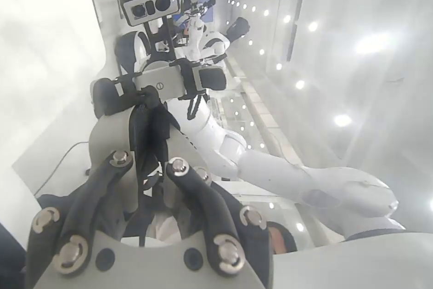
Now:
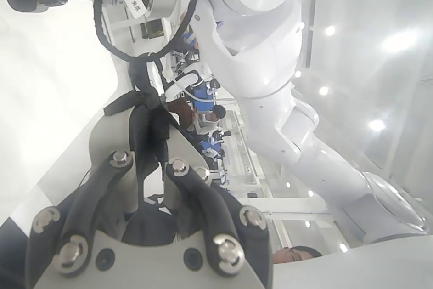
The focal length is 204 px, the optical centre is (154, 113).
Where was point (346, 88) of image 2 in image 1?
[320, 84]
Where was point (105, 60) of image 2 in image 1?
[93, 32]
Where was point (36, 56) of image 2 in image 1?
[9, 16]
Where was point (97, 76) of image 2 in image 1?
[83, 49]
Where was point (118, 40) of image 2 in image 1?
[105, 15]
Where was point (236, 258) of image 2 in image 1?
on the gripper
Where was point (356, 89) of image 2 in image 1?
[328, 86]
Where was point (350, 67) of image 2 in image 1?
[326, 64]
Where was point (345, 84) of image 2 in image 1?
[319, 80]
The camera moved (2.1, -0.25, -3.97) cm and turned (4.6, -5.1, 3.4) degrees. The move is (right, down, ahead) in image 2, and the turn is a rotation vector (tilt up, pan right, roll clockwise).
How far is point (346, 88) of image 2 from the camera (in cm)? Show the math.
In image 1: (320, 84)
Lens distortion: small
Without the rotation = (320, 84) rotated by (-4.6, 5.1, -3.4) degrees = (349, 88)
Parallax in x = 349 - 346 = 3 px, too small to triangulate
Depth ≈ 422.1 cm
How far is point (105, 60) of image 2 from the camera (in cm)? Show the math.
In image 1: (93, 32)
Lens distortion: small
Without the rotation = (93, 32) rotated by (-4.6, 5.1, -3.4) degrees = (110, 55)
Parallax in x = 110 - 105 = 5 px, too small to triangulate
Depth ≈ 58.5 cm
